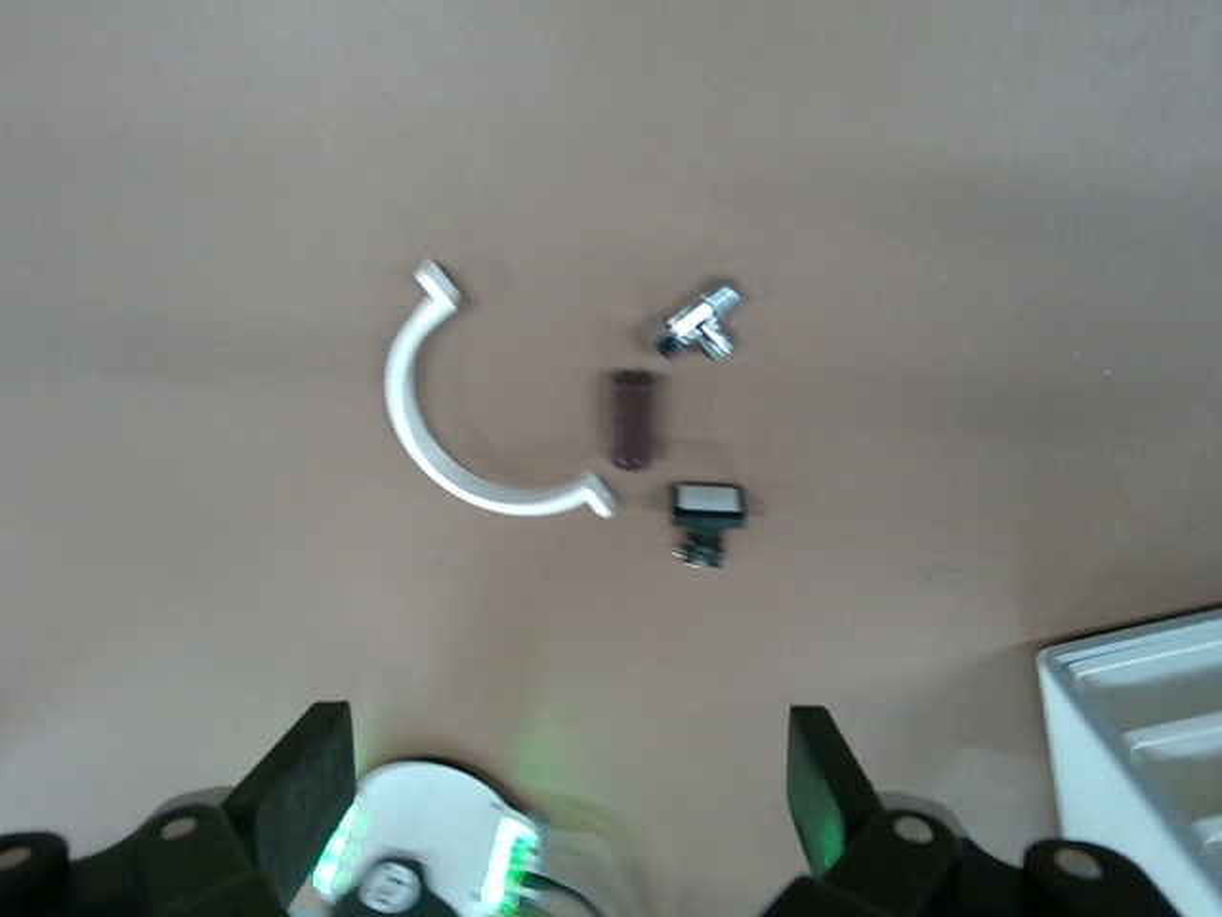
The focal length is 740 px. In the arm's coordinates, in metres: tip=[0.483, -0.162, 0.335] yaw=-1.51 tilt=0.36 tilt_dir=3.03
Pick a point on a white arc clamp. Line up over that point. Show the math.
White arc clamp: pixel (587, 491)
Where the gripper would land: (633, 336)
Offset right in the image ≈ -0.032 m
Offset up in the image ≈ -0.106 m
Image right, in the arm's axes = (cos(yaw), sin(yaw)) = (cos(-1.51), sin(-1.51)) = (0.061, -0.998)
Image up, in the arm's axes = (-sin(yaw), cos(yaw)) = (0.998, 0.061)
Move = offset right × image right + offset up × image up = -0.032 × (0.061, -0.998) + (-0.106) × (0.998, 0.061) = (-0.108, 0.025) m
New position = tip + move = (0.483, -0.162) + (-0.108, 0.025) = (0.375, -0.137) m
Distance to move = √((-0.108)² + 0.025²) = 0.111 m
Lined up already (within 0.02 m)? 0.111 ≥ 0.02, so no
